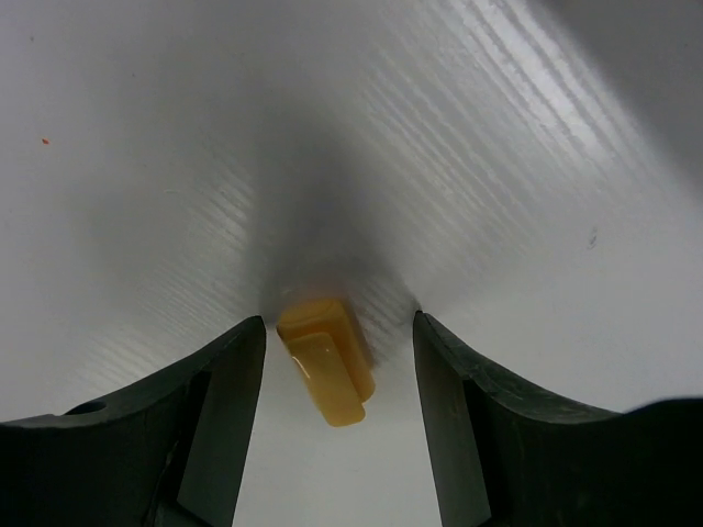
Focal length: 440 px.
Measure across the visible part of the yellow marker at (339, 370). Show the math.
Real size ≈ 4.7 cm
Opposite edges: (304, 303), (363, 416)
Size in pixels = √((363 − 304)² + (416 − 303)²) = 127 px
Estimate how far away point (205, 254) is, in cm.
14.4
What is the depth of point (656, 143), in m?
0.12
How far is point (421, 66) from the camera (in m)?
0.11
